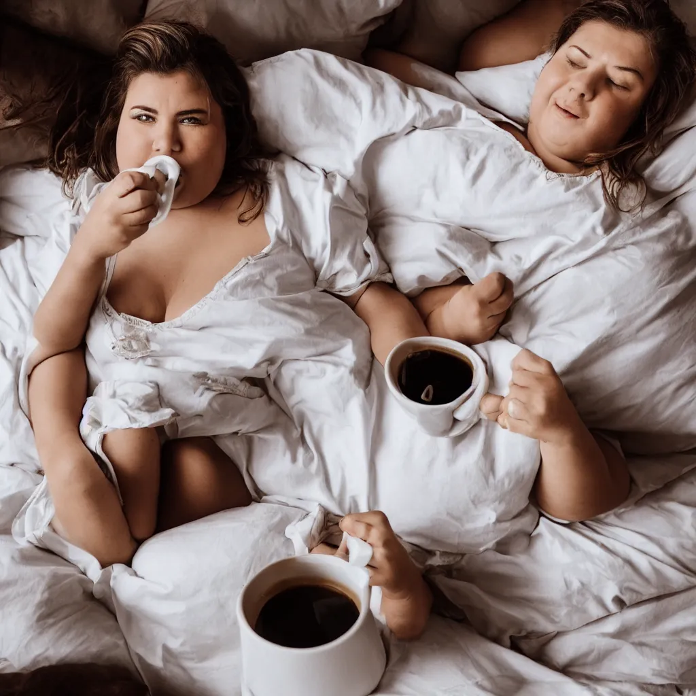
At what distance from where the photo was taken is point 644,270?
91 centimetres

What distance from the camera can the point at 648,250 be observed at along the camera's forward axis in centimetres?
92

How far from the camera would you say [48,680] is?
71 cm

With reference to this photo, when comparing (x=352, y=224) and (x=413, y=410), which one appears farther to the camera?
(x=352, y=224)

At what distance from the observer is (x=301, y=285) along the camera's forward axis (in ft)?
3.19

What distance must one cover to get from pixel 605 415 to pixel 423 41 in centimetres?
64

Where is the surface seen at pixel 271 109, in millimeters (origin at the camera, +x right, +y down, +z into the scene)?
(-107, -333, 1006)

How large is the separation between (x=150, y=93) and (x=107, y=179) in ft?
0.58

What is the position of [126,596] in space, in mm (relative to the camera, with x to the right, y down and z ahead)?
(-255, 286, 830)

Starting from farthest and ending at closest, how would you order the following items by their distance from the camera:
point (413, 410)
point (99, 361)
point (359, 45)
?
point (359, 45) → point (99, 361) → point (413, 410)

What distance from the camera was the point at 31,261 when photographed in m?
1.03

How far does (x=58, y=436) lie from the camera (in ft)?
2.87

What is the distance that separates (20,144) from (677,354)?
0.94m

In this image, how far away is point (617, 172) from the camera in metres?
0.96

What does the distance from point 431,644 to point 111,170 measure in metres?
0.76

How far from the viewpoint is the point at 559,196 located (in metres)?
0.95

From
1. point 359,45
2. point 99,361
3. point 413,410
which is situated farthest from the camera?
point 359,45

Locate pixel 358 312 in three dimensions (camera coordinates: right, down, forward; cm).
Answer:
(1, -5, 101)

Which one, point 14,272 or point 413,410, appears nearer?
point 413,410

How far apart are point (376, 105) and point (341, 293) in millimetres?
267

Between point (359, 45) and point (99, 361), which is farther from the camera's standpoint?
point (359, 45)

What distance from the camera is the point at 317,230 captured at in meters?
0.97

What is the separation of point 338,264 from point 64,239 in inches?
14.5
